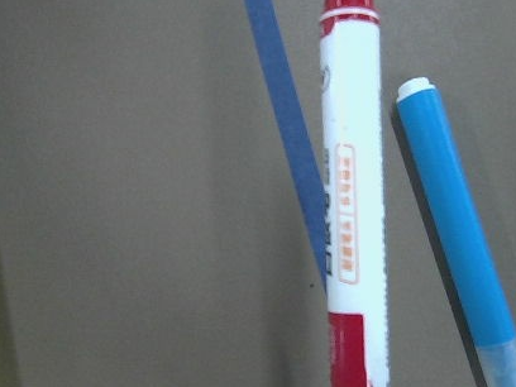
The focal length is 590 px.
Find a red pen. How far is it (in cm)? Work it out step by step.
Pixel: (352, 285)
Endpoints: (328, 252), (385, 250)
Apparent size = sqrt((385 - 328)**2 + (252 - 250)**2) = 57 px
Actual size ~ 1.3 cm
Distance from the camera = focal length * actual size / apparent size = 590 * 1.3 / 57 = 13.5 cm
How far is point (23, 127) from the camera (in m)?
0.211
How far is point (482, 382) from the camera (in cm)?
21.2
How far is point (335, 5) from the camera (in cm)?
13.4
